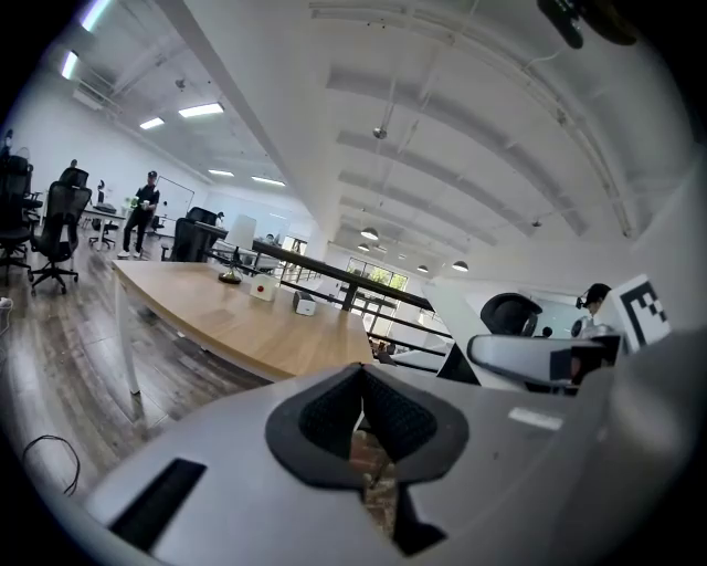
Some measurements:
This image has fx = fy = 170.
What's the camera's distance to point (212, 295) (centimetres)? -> roughly 58.9 centimetres
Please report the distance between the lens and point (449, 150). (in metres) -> roughly 2.387 metres
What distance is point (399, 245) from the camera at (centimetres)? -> roughly 641.3 centimetres
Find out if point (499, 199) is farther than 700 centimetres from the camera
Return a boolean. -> false
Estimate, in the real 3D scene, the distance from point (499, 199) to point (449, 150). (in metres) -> roughly 1.837 metres
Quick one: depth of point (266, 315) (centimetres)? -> roughly 63.9 centimetres
